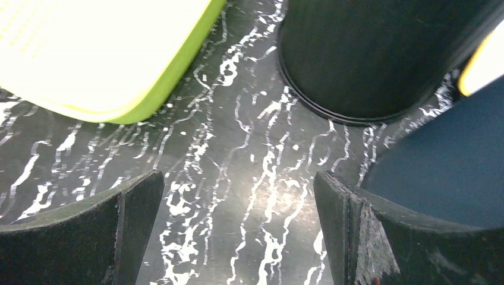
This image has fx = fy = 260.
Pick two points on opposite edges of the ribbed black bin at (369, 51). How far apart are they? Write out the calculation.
Physical size ≈ 20.2 cm
Opposite edges: (280, 62), (460, 62)
Size in pixels = 460 - 280 = 180 px
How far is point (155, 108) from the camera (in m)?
0.355
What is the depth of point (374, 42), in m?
0.219
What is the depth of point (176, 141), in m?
0.356
